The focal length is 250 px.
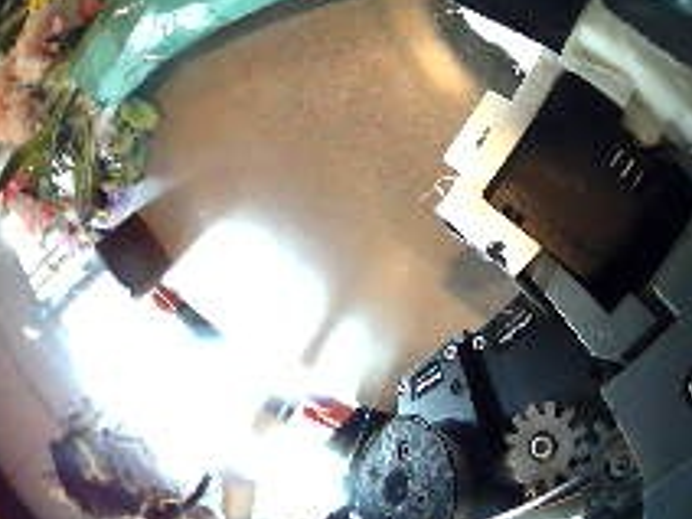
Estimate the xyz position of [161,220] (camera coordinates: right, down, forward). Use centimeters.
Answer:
(-21.9, -3.7, 25.2)

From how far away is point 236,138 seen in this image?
105 millimetres

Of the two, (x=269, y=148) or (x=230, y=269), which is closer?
(x=269, y=148)

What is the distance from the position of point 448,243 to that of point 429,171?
0.03 metres

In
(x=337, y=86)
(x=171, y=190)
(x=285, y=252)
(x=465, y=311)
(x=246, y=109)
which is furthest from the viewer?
(x=171, y=190)

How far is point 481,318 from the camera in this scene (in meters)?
0.11

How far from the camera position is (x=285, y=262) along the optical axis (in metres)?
0.16

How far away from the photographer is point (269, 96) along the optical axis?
0.08 m

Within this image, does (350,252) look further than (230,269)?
No

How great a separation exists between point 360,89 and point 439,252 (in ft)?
0.22

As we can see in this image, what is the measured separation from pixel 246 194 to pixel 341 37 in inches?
3.84

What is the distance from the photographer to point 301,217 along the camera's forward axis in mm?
120

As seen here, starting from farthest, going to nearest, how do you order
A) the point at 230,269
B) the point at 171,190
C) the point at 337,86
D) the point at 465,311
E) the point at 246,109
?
1. the point at 230,269
2. the point at 171,190
3. the point at 465,311
4. the point at 246,109
5. the point at 337,86

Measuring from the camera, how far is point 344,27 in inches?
2.04

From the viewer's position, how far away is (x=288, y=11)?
0.05 m

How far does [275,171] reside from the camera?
107 millimetres

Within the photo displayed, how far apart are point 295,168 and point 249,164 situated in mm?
30

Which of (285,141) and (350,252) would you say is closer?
(285,141)

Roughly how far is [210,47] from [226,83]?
1.9 cm

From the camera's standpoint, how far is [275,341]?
12.97 inches

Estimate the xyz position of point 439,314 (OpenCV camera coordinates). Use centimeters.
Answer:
(4.8, 3.1, 12.5)

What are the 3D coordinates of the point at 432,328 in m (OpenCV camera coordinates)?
(0.049, 0.041, 0.136)

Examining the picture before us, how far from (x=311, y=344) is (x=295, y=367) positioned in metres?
0.17
